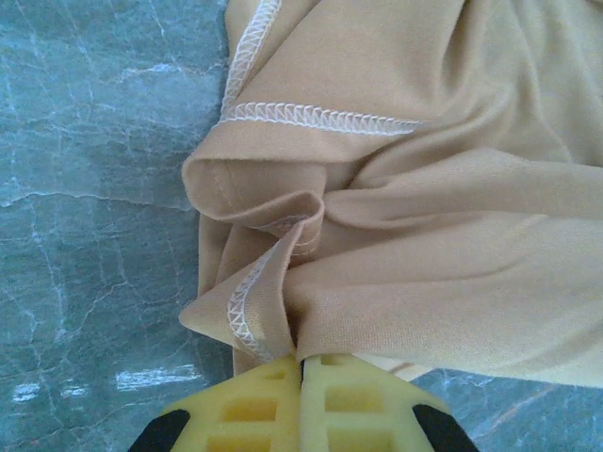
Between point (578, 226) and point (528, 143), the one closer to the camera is point (578, 226).
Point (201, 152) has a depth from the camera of 10.0 centimeters.
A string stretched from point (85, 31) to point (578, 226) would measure 17.8 centimeters.
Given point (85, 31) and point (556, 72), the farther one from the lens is point (556, 72).
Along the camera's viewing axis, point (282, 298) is 8.3 centimeters out.
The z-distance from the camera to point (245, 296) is 8.6 centimeters.
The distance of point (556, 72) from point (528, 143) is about 3.5 centimeters.
